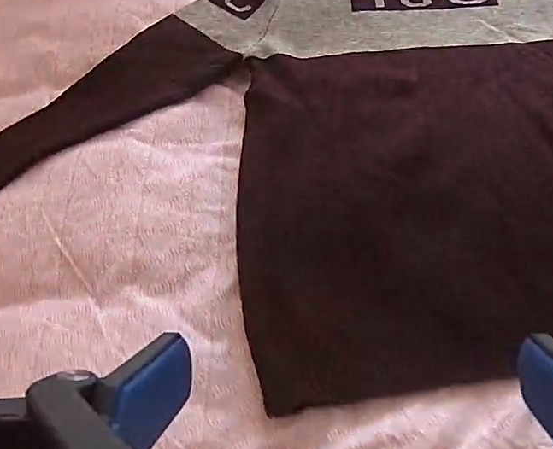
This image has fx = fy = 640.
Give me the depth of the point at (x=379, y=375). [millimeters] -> 447 millimeters
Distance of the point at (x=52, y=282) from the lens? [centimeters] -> 52.9 centimeters
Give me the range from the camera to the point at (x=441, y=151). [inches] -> 21.3 inches
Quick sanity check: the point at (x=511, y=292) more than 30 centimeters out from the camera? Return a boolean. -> true
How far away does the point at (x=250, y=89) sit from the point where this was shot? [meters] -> 0.622 meters
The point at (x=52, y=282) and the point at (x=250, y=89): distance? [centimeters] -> 26.3 centimeters
